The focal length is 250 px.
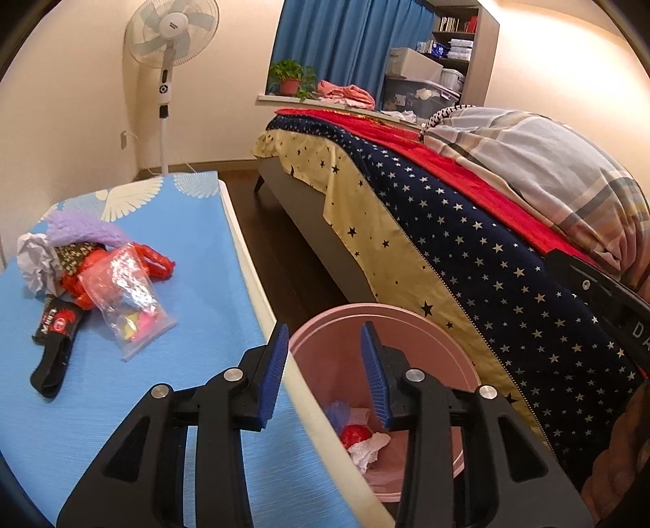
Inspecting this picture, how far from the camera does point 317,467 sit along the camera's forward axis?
0.427 ft

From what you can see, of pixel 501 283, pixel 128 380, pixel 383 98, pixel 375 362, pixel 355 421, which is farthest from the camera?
pixel 383 98

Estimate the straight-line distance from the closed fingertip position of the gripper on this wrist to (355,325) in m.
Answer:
0.21

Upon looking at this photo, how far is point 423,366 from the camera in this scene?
327 mm

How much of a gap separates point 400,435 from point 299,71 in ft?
6.40

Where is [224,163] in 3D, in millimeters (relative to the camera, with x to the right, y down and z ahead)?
(-629, -637, 1370)

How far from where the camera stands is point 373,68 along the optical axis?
1.84 m

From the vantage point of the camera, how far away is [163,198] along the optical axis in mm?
386

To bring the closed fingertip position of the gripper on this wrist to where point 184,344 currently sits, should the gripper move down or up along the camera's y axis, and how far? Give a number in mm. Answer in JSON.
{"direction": "down", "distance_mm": 36}

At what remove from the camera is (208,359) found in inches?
7.31

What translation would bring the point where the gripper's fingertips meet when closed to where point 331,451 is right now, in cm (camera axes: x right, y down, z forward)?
(0.4, 9.8, 1.3)

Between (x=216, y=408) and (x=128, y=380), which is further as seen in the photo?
(x=128, y=380)

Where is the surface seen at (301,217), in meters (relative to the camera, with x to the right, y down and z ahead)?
(-0.073, -0.142, 0.733)

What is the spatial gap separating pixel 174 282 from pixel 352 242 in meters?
0.35

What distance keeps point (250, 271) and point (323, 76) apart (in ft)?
7.33

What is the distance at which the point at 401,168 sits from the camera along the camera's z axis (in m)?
0.38

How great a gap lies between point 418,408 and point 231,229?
32.4cm

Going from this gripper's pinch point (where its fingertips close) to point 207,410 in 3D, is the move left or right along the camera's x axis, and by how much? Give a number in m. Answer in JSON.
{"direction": "left", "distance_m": 0.033}

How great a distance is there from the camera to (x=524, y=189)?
28.9cm

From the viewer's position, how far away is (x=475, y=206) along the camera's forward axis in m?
0.29

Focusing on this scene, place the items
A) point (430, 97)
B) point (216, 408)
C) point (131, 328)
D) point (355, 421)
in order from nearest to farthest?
1. point (216, 408)
2. point (131, 328)
3. point (355, 421)
4. point (430, 97)

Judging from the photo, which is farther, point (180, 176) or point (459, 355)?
point (180, 176)

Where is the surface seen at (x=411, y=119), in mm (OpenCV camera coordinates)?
(745, -1271, 1818)

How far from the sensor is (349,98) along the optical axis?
150.0 cm

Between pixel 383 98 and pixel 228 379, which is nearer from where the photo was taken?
pixel 228 379

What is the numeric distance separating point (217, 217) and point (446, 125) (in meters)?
0.73

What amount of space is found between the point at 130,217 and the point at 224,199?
0.18 meters
